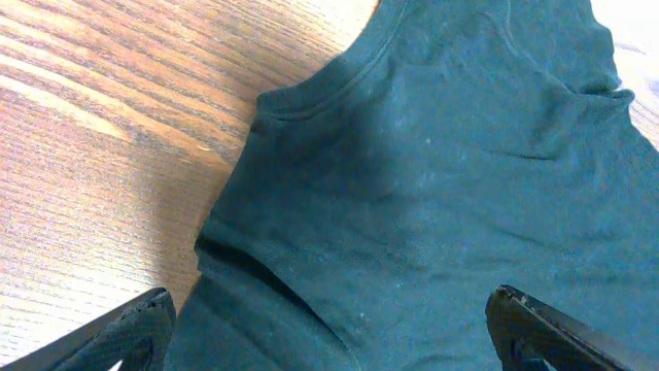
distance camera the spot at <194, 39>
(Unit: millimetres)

201 millimetres

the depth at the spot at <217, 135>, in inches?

7.7 inches

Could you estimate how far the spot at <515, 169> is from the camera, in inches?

10.8 inches

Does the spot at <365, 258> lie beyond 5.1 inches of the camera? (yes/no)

yes

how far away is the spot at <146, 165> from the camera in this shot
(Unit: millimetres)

179 millimetres

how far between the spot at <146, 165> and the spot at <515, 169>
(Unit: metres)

0.268 metres

